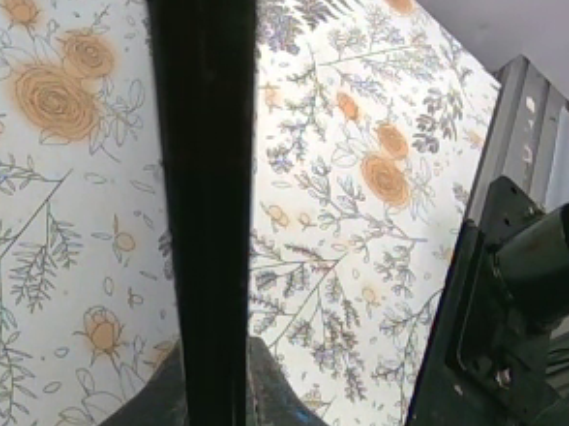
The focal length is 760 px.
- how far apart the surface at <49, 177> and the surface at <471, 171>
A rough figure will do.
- 34 cm
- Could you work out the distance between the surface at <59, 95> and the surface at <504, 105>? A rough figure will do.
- 42 cm
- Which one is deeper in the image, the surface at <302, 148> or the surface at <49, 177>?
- the surface at <302, 148>
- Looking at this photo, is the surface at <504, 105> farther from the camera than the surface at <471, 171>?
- yes
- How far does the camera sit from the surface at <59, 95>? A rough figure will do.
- 36 cm
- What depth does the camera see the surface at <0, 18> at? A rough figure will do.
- 36 cm
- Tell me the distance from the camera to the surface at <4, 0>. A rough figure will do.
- 37 cm
